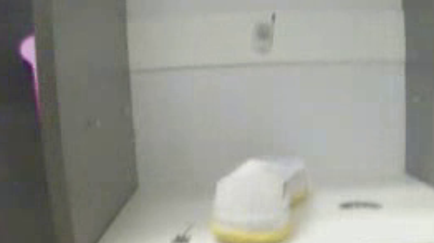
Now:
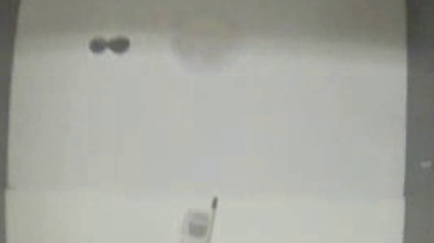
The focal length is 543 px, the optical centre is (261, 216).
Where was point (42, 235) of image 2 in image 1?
[153, 52]
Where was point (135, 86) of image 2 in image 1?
out of view
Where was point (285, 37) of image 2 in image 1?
out of view
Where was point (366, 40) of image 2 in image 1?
out of view
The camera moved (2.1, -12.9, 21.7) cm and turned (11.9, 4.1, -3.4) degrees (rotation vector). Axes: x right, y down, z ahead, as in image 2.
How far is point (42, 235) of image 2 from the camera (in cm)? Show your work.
In image 1: (153, 52)
Lens distortion: too large to triangulate
Depth ≈ 45.5 cm
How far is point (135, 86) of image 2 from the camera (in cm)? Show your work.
In image 1: out of view, so can't triangulate
Depth ≈ 45.6 cm
